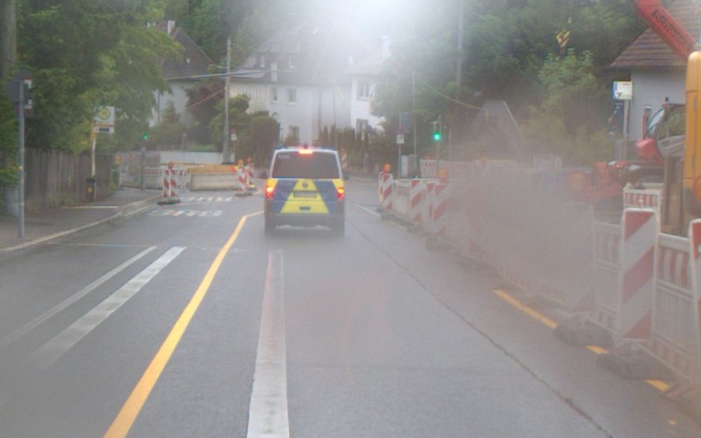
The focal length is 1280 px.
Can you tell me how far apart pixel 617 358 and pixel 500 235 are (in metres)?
9.96

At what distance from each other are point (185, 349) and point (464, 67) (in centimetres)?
6995

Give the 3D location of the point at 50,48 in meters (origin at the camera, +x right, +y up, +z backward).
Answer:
(-8.61, 4.66, -36.26)

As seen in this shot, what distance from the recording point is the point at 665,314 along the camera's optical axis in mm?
10830

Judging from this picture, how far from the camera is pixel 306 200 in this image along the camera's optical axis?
93.4ft

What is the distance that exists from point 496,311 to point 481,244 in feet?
21.0

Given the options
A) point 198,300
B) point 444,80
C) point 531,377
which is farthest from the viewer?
point 444,80

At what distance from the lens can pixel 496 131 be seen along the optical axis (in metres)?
70.5

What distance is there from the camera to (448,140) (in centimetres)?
7474

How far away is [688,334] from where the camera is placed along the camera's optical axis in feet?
32.8

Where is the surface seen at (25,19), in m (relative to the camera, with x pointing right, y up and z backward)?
(-8.02, 4.68, -31.00)

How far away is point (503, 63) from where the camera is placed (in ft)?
235

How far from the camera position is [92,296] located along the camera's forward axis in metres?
15.3

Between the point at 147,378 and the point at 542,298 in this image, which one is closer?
the point at 147,378

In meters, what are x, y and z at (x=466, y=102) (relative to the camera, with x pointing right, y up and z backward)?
(7.14, 6.91, -80.02)

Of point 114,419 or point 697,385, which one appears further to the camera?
point 697,385

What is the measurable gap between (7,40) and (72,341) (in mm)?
20598

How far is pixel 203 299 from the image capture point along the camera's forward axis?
1535cm

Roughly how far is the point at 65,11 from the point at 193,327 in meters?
19.3

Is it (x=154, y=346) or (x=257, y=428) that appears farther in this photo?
(x=154, y=346)

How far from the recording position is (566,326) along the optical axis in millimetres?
12791

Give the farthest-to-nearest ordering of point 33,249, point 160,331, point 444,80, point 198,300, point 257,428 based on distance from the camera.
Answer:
point 444,80
point 33,249
point 198,300
point 160,331
point 257,428

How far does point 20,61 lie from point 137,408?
23563 millimetres
